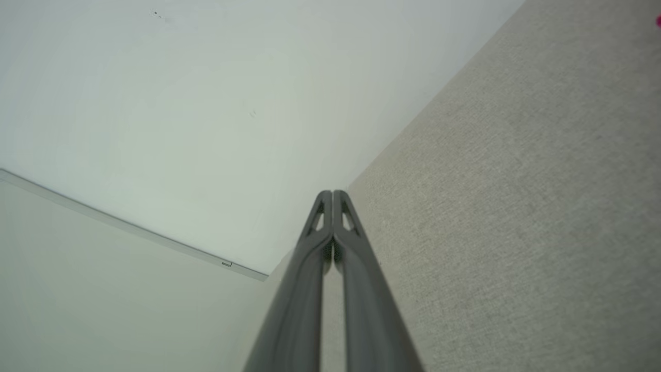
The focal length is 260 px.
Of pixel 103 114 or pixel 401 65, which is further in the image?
pixel 103 114

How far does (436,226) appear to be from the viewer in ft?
0.80

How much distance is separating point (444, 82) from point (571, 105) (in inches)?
15.49

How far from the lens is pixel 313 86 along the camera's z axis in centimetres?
56.7

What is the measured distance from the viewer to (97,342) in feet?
2.34

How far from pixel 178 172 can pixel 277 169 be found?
307 mm

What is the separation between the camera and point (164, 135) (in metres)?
0.67

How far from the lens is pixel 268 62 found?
543 mm

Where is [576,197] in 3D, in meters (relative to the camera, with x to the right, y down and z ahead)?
(0.160, 0.009, 0.157)

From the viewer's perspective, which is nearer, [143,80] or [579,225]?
[579,225]

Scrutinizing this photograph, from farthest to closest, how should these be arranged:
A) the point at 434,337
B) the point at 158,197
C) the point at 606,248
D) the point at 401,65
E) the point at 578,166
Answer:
the point at 158,197 → the point at 401,65 → the point at 434,337 → the point at 578,166 → the point at 606,248

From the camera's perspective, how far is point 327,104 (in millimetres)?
589

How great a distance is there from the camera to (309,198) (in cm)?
76.4

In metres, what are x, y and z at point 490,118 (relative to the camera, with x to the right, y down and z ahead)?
(0.165, -0.067, 0.254)

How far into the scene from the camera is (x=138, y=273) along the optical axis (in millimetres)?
878

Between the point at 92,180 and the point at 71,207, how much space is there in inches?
8.23

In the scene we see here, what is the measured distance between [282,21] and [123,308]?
0.97m

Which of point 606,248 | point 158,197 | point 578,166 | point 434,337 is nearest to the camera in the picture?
point 606,248

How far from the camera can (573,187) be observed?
0.525 ft

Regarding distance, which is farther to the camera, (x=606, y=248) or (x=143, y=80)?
(x=143, y=80)

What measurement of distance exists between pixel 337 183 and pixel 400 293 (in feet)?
1.62

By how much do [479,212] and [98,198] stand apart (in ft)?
3.68

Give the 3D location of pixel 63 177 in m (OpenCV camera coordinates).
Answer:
(-0.881, -0.017, 0.794)
